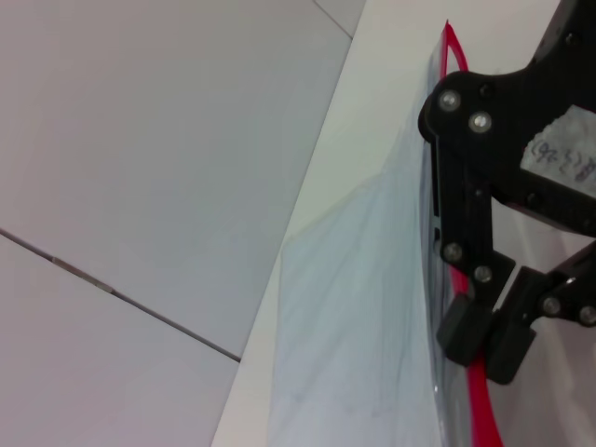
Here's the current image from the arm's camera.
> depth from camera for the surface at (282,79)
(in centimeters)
49.6 cm
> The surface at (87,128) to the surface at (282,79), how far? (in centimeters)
18.3 cm
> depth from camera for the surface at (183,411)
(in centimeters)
41.1 cm
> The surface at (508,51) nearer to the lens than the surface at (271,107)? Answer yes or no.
Yes
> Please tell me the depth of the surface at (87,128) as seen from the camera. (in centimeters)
38.2 cm
